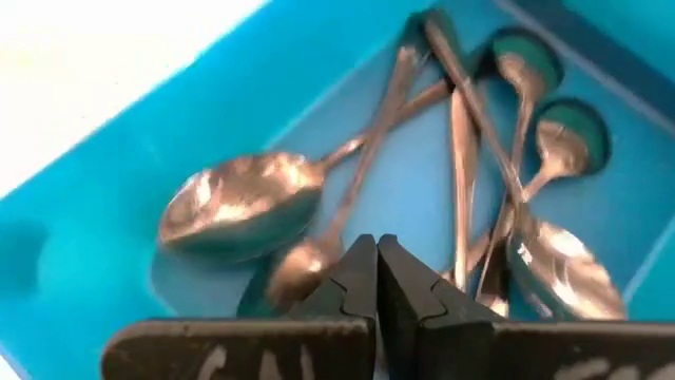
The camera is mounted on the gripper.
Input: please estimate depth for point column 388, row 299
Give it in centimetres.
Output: 8.1 cm
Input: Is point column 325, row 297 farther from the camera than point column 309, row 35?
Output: No
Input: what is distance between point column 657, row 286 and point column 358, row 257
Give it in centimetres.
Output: 15.1 cm
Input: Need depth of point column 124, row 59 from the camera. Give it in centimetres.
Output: 17.4 cm
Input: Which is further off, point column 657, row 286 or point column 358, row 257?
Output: Point column 657, row 286
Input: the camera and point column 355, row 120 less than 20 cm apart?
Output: Yes
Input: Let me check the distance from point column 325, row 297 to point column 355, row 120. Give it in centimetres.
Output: 11.7 cm
